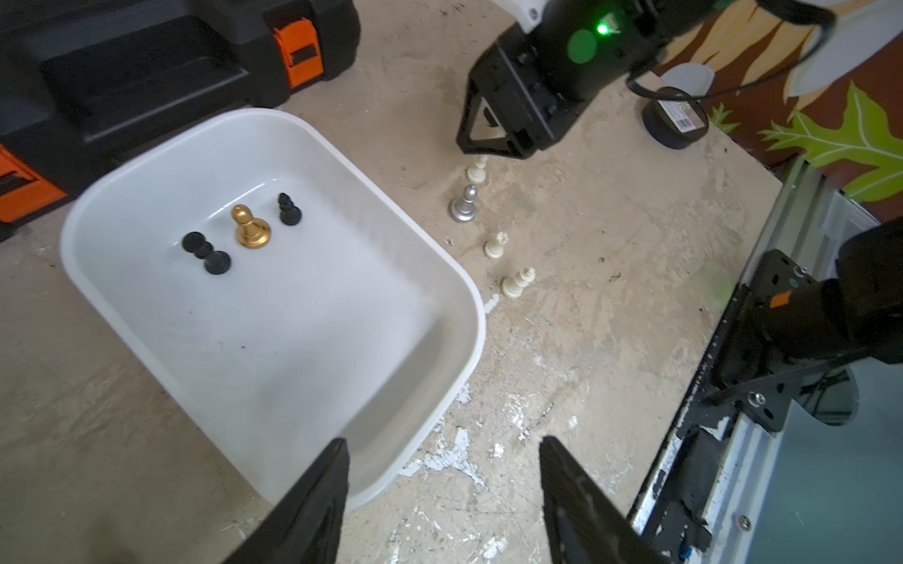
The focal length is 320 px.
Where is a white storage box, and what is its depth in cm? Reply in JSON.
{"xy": [454, 278], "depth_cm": 22.5}
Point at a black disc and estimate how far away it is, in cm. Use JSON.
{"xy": [677, 118], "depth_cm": 40.9}
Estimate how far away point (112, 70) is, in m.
0.235
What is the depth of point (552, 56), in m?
0.183
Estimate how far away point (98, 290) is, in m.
0.174
